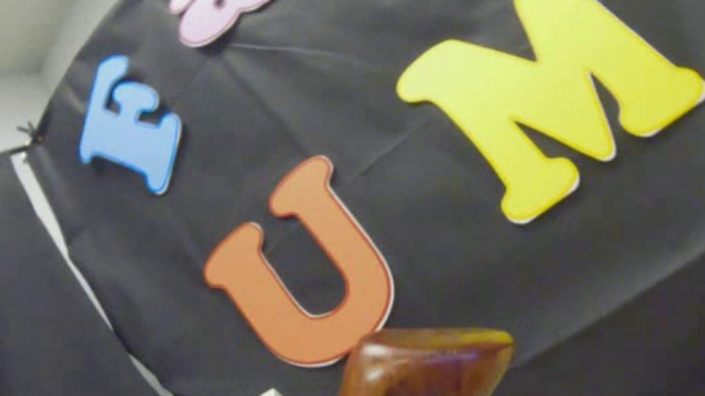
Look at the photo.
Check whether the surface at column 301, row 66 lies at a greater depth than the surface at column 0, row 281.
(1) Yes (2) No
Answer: (2) No
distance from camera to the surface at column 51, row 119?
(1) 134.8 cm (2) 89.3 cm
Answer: (2) 89.3 cm
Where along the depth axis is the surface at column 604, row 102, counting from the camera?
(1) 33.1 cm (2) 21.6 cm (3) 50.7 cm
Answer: (3) 50.7 cm
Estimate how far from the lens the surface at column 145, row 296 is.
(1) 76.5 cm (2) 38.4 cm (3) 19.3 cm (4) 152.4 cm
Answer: (1) 76.5 cm
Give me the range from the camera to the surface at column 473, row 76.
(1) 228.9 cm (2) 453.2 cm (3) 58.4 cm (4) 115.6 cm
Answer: (3) 58.4 cm
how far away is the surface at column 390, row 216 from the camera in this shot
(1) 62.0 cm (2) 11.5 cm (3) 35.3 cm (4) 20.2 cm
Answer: (1) 62.0 cm
